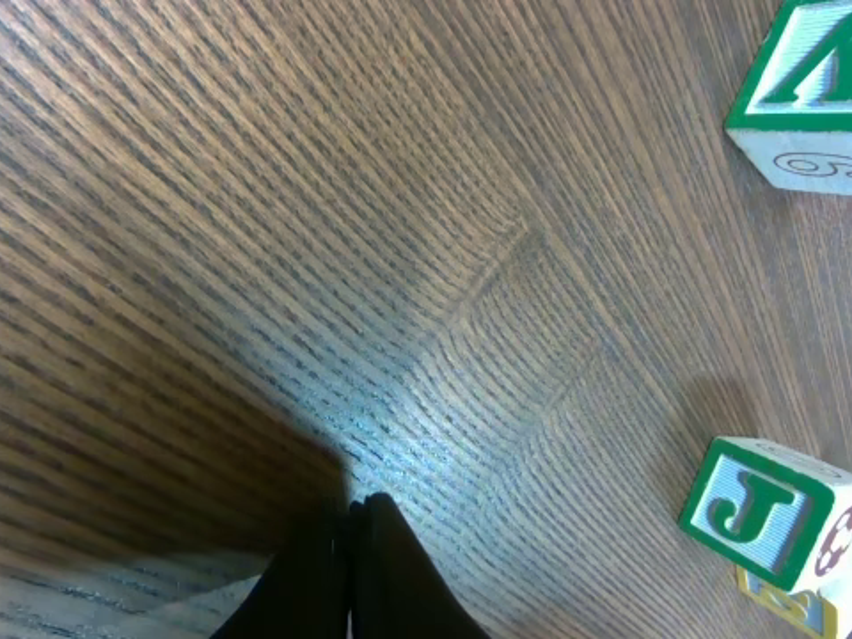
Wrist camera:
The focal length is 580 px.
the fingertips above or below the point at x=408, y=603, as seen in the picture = Above.
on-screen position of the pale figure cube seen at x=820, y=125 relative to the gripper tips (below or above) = Above.
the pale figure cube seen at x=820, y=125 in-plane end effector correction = Right: 0.089 m; up: 0.058 m.
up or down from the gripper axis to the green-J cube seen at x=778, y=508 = Down.
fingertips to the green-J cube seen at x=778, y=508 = 0.120 m.
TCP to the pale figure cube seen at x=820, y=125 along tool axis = 0.042 m.
